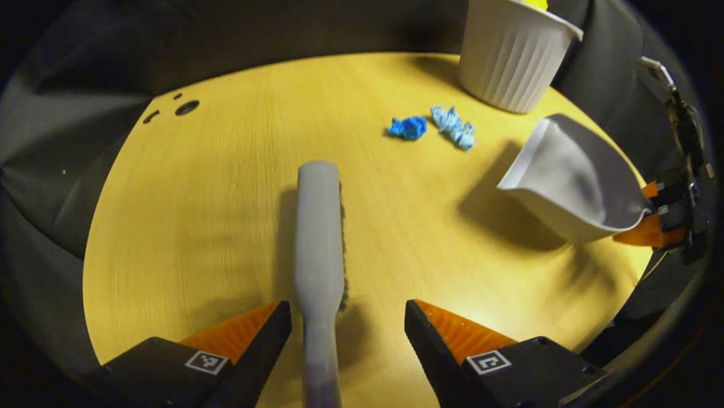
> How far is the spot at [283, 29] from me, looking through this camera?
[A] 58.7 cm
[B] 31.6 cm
[B] 31.6 cm
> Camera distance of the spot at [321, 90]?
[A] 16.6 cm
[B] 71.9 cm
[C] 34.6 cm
[C] 34.6 cm
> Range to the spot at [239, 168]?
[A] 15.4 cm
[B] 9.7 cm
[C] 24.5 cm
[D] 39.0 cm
[C] 24.5 cm
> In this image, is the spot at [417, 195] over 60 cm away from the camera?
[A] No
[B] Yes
[A] No
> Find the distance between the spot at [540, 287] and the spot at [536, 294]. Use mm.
10 mm.
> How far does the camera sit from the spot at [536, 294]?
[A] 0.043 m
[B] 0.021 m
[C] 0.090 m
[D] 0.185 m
[D] 0.185 m
